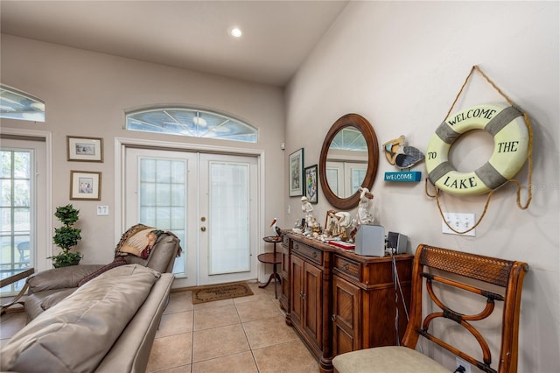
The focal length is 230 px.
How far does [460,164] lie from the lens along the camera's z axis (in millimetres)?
1250

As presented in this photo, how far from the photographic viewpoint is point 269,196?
3754mm

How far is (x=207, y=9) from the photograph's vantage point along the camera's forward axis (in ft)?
7.45

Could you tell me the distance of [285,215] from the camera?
3768mm

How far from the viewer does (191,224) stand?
345cm

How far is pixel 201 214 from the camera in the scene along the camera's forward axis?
3.50m

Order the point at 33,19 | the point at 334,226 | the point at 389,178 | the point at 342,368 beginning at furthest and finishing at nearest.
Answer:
the point at 33,19
the point at 334,226
the point at 389,178
the point at 342,368

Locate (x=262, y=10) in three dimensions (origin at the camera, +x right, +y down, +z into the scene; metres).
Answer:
(-0.17, -1.73, 2.27)

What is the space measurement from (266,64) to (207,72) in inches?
35.9

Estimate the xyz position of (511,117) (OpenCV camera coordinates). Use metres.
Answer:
(1.00, -0.30, 1.00)

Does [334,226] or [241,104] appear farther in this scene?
[241,104]

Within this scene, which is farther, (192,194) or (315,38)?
(192,194)

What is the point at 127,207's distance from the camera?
3.16 m

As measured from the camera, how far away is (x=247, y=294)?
10.5 feet

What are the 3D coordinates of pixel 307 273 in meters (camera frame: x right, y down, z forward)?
(0.24, 0.77, 2.05)

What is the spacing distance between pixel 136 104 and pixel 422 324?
3815mm

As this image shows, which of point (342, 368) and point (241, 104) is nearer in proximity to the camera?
point (342, 368)

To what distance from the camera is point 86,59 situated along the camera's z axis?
2.96m

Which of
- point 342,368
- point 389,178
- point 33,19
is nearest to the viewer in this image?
point 342,368

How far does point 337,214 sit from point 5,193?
3.82m

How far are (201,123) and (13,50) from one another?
2.17 metres

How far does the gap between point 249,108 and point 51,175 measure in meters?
2.69

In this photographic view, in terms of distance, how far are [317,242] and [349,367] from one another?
3.10 ft
